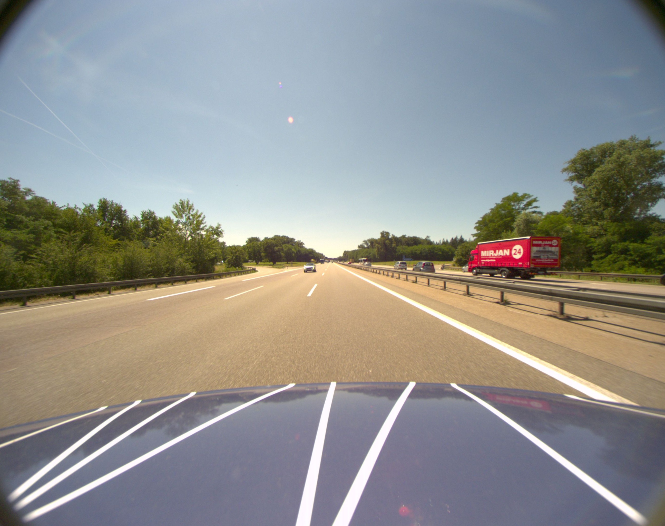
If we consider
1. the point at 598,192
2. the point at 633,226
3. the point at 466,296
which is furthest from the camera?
the point at 598,192

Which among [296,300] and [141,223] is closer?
[296,300]

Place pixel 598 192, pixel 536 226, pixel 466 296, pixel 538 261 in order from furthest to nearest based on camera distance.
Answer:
pixel 598 192
pixel 536 226
pixel 538 261
pixel 466 296

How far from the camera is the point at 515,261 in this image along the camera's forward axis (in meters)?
21.0

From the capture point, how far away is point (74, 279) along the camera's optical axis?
45.7 feet

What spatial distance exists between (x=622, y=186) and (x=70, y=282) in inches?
3661

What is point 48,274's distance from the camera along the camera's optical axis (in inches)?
548

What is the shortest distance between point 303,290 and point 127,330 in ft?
27.8

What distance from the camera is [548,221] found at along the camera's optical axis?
32.3 meters

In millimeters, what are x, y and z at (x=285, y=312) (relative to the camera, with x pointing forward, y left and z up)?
(7908, 1644, -1589)

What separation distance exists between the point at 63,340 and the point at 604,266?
139ft

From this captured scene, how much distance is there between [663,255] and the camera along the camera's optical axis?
43677 mm

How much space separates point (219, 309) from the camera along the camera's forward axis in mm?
8938

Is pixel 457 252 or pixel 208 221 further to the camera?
pixel 457 252

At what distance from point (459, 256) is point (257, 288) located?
74801mm

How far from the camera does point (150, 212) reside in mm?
51044

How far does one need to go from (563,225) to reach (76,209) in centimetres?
6414

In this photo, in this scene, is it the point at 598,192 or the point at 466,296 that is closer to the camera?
the point at 466,296

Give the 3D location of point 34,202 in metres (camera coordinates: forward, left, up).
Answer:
(25.71, 32.92, 6.94)

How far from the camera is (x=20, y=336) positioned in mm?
6032

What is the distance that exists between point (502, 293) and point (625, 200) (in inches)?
3077

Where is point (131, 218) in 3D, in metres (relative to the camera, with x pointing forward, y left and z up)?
(50.26, 43.55, 10.20)

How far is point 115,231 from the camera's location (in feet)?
135
